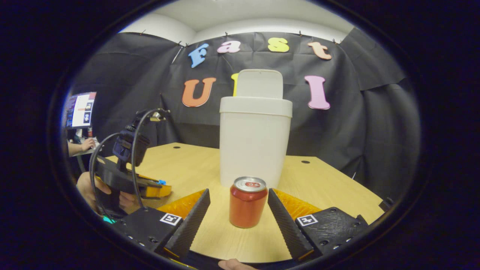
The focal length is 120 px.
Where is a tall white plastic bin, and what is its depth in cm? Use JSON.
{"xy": [255, 111], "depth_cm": 28.4}
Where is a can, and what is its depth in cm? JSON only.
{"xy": [249, 191], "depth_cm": 15.5}
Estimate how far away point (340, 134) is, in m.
0.628
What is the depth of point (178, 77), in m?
0.904
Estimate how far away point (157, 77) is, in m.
0.769
